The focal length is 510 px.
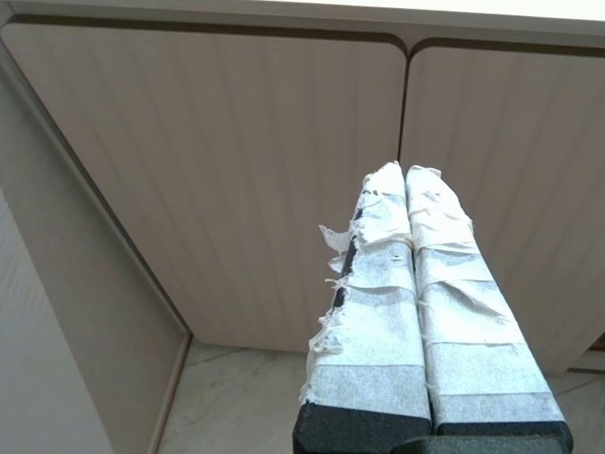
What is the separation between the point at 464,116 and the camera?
535 mm

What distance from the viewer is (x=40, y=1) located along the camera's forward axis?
50.8cm

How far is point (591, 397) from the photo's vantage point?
1127 mm

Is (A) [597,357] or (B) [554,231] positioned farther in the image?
(A) [597,357]

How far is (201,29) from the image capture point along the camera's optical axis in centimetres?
50.5

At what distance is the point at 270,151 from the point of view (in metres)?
0.64

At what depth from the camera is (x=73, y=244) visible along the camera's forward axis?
2.657 ft

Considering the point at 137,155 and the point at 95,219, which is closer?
the point at 137,155

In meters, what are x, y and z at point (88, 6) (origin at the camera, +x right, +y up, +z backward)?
(-0.205, 0.213, -0.514)

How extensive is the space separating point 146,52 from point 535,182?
46.8 cm

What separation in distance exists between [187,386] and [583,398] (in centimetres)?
93.6

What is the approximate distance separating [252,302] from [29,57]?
0.60 meters

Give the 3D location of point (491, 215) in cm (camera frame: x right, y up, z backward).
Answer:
(25.9, 1.6, -67.4)

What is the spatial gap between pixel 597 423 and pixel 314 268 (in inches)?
30.72

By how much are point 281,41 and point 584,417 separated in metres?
1.09

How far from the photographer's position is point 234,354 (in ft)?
4.25

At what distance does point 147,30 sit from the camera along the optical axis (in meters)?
0.51

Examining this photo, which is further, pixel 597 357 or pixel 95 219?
pixel 597 357

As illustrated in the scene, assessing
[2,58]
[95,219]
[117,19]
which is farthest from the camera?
[95,219]

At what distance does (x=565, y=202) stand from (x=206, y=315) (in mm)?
768

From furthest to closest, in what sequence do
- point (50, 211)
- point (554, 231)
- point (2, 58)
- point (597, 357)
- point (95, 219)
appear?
1. point (597, 357)
2. point (95, 219)
3. point (50, 211)
4. point (554, 231)
5. point (2, 58)

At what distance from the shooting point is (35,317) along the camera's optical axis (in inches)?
29.19

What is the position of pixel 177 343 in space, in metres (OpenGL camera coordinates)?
(-0.291, -0.276, -1.260)
